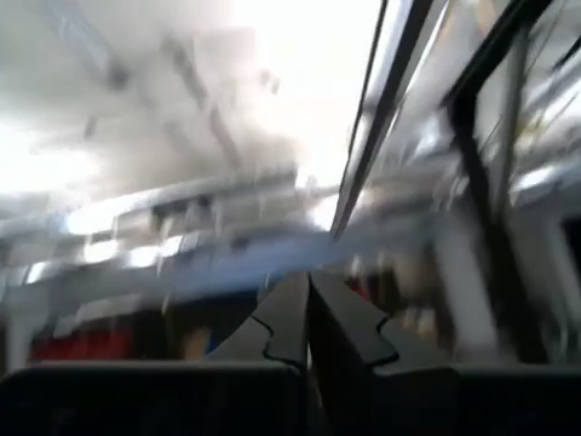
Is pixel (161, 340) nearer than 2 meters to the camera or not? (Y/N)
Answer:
N
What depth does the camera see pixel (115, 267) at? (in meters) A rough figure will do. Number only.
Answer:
4.78
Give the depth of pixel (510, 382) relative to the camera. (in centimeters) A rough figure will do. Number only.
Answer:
4
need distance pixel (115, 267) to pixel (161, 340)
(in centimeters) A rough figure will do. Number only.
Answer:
111
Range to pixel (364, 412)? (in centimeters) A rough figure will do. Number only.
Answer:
7
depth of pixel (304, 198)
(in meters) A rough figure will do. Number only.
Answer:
4.49
